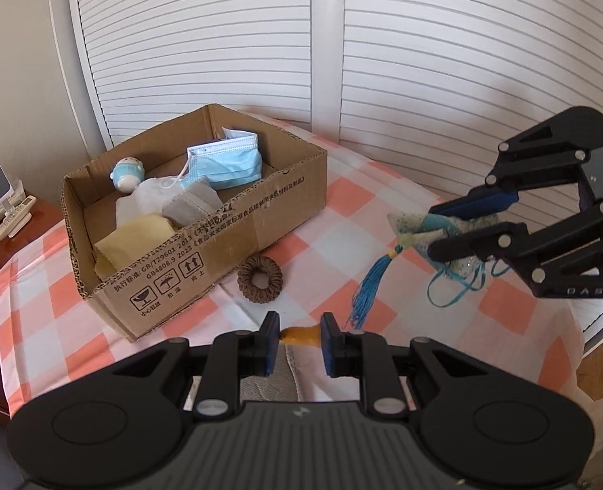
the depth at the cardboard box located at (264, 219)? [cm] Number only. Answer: 27
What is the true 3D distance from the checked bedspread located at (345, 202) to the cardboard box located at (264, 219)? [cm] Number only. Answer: 12
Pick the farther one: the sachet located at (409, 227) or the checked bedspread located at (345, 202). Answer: checked bedspread
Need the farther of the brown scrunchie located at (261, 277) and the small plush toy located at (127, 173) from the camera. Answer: small plush toy
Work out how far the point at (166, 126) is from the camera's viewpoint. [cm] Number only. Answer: 38
